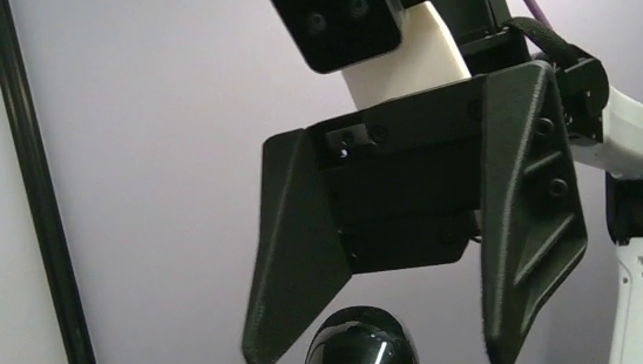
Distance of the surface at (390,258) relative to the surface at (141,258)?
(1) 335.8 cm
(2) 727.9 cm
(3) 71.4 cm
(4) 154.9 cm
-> (3) 71.4 cm
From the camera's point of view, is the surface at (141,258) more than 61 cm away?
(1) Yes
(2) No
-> (1) Yes
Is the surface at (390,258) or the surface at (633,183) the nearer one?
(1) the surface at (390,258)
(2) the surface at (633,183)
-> (1) the surface at (390,258)
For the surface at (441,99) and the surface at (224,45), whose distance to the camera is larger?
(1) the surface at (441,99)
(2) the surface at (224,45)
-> (2) the surface at (224,45)
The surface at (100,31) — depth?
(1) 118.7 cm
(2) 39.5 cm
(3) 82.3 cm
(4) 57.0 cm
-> (3) 82.3 cm
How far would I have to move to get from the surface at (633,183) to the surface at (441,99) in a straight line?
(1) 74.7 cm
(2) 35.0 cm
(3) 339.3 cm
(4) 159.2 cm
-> (2) 35.0 cm
